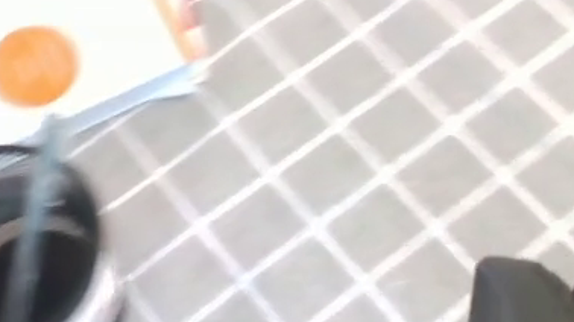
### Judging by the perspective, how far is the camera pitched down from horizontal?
66°

